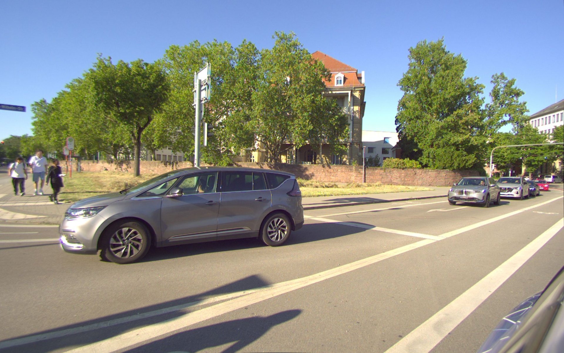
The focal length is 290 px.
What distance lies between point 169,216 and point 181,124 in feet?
135

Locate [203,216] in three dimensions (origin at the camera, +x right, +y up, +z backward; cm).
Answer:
(-141, -79, -552)

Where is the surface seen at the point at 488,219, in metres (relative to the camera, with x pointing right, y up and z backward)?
(7.47, -1.58, -10.36)

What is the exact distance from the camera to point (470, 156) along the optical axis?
3888cm

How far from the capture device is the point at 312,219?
32.7 feet

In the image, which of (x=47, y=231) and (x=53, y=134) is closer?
(x=47, y=231)

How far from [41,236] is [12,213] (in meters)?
3.61

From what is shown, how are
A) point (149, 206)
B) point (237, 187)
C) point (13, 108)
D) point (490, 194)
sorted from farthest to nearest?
point (490, 194), point (13, 108), point (237, 187), point (149, 206)

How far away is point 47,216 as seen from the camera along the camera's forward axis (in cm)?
872

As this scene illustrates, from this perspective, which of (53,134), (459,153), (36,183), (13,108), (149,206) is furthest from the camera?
(53,134)

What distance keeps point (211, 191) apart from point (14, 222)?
21.0 feet

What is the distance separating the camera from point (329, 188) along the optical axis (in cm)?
2220

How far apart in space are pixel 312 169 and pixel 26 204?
31163mm

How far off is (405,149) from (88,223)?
71.6 meters

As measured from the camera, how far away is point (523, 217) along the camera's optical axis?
10850mm

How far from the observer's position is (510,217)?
426 inches

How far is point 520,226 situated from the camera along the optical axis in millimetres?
8890

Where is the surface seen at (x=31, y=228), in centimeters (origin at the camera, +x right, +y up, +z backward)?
(-637, -136, -752)

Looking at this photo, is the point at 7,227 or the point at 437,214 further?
the point at 437,214

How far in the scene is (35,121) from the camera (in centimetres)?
5216

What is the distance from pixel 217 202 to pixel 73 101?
183ft

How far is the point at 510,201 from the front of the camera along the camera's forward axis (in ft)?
59.3

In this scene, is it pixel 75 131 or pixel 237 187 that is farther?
pixel 75 131
